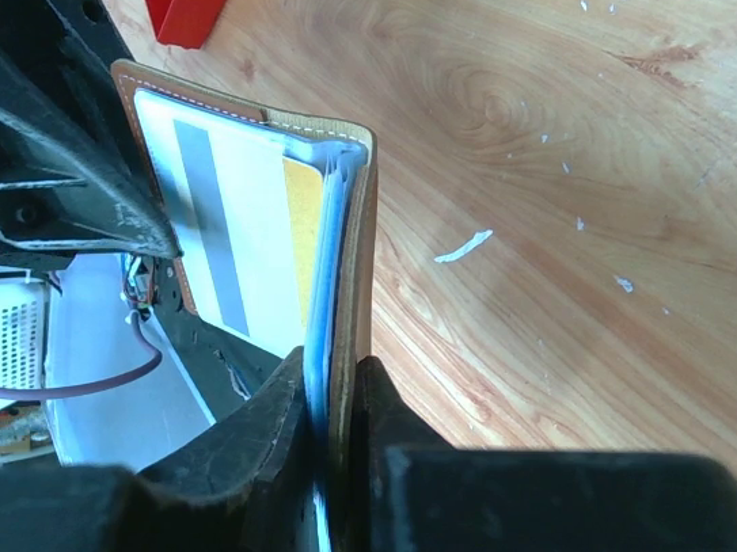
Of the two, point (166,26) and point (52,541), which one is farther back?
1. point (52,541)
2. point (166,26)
2
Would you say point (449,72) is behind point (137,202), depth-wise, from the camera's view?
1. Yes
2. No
1
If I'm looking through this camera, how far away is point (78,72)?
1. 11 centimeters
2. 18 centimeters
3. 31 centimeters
2
